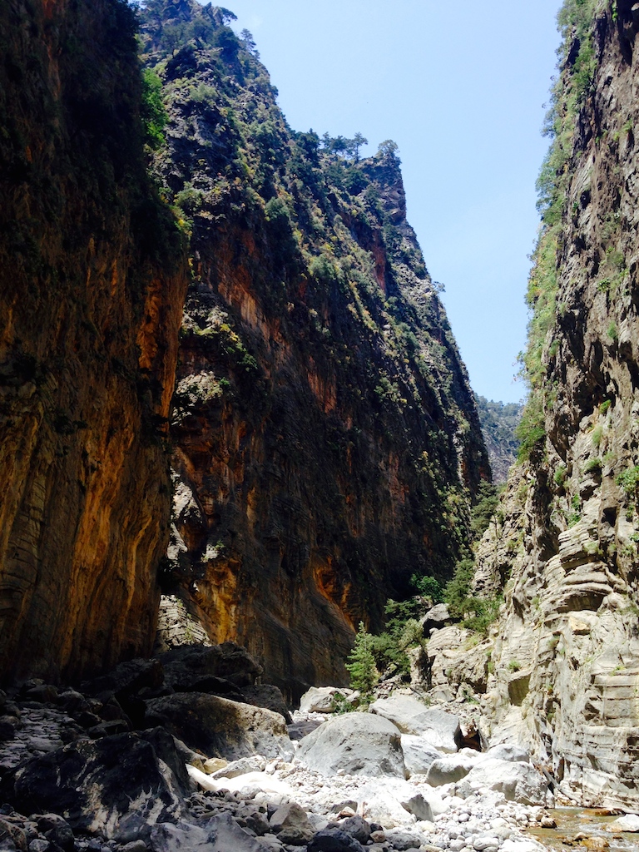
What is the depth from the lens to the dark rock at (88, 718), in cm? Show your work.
Opposite edges: (77, 713), (96, 725)
Physical size parallel to the image plane ≈ 34.1 cm
Size in the image = sqrt((96 - 77)^2 + (725 - 713)^2) = 22 px
Focal length ≈ 680 px
Distance from the camera = focal length * physical size / size in the image = 680 * 34.1 / 22 = 1054.0 cm
